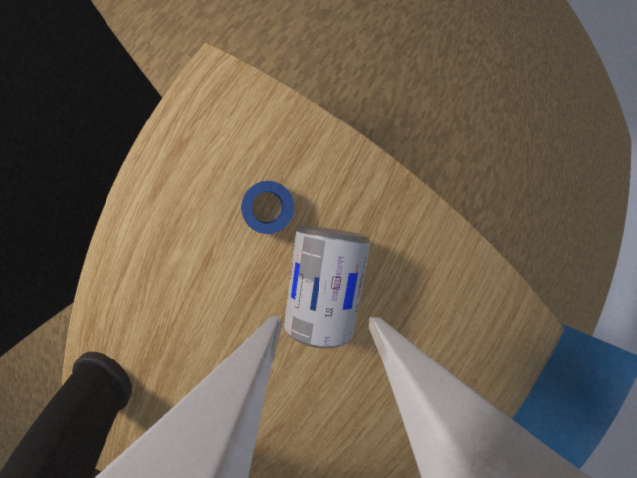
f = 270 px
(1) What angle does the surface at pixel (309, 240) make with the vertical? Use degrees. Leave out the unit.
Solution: 36
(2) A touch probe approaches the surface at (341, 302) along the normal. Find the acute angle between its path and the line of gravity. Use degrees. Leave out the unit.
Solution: 9
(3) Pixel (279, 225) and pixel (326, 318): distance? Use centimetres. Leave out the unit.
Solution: 10.2
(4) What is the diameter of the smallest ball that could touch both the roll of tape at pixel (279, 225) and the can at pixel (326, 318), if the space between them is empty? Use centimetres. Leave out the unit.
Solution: 1.1
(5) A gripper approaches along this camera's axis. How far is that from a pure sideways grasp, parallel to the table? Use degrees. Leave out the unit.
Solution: 73
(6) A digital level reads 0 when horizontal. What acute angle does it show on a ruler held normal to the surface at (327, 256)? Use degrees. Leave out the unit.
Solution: 68
